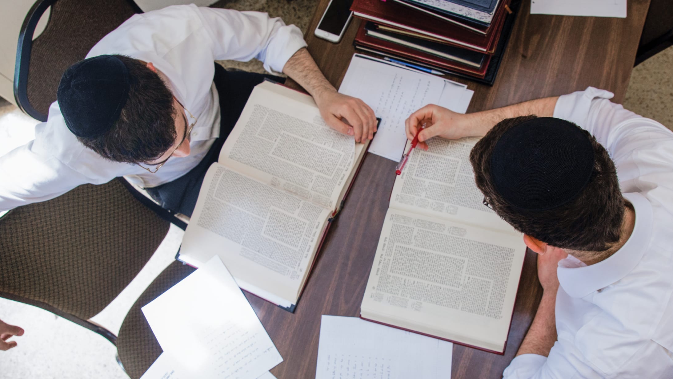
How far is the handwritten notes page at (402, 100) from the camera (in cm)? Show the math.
Edge pixels: (344, 75), (465, 113)
Physical size ≈ 34.0 cm
Size in the image = sqrt((465 - 344)^2 + (113 - 75)^2) = 127 px
Focal length ≈ 460 px
Depth = focal length * physical size / size in the image = 460 * 34.0 / 127 = 123.1 cm
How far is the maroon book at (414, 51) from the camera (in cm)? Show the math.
Edge pixels: (356, 35), (488, 67)
Physical size ≈ 36.6 cm
Size in the image = sqrt((488 - 356)^2 + (67 - 35)^2) = 136 px
Depth = focal length * physical size / size in the image = 460 * 36.6 / 136 = 123.8 cm
